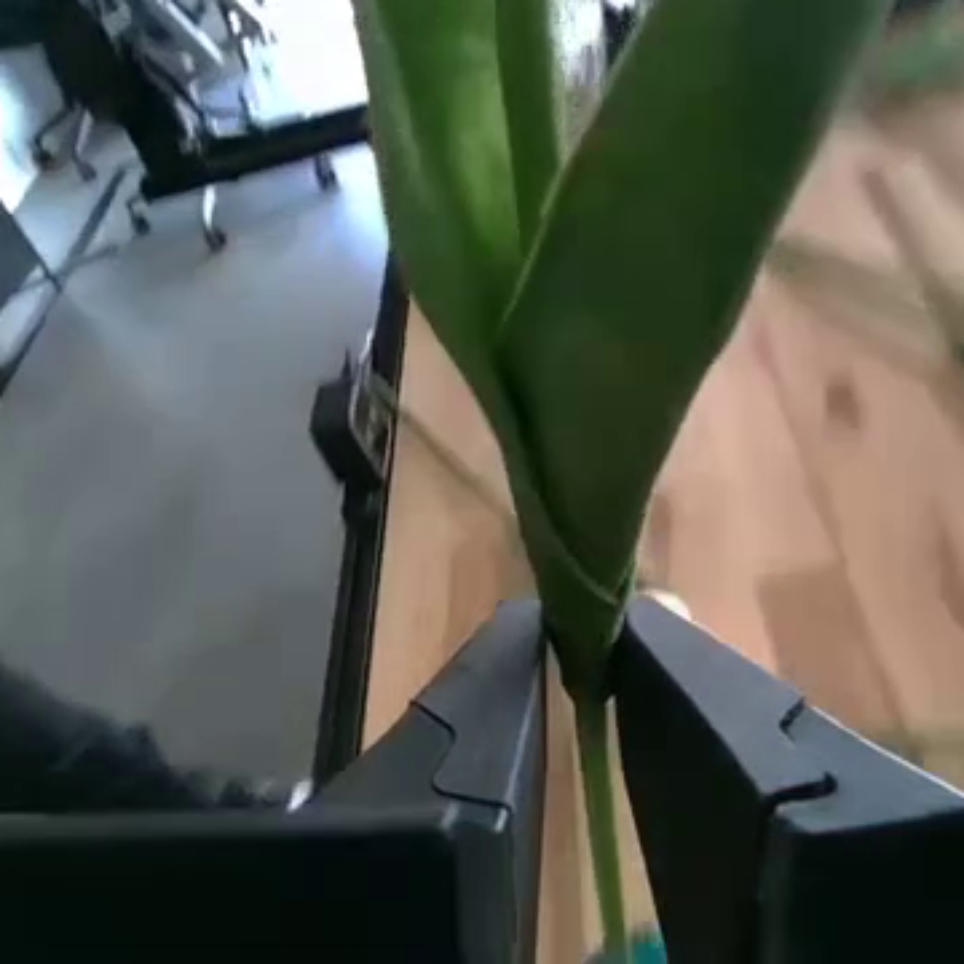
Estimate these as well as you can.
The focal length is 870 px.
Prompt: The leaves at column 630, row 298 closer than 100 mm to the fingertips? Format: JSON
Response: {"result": true}

